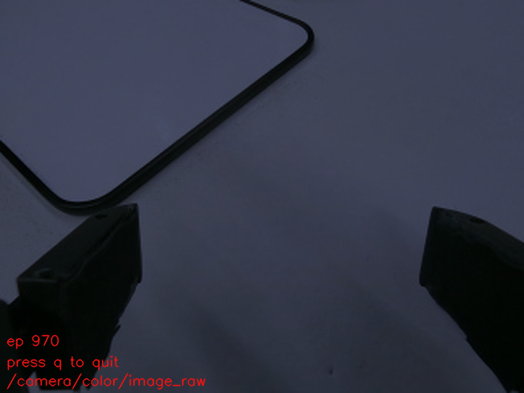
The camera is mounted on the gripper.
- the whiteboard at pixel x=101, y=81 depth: 177 millimeters
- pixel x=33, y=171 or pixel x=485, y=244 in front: Pixel x=485, y=244
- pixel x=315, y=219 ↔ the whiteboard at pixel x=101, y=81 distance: 129 millimeters
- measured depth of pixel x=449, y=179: 142 millimeters
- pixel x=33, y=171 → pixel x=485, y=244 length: 160 millimeters
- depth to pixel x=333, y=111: 164 millimeters
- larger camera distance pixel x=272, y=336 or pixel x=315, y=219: Pixel x=315, y=219
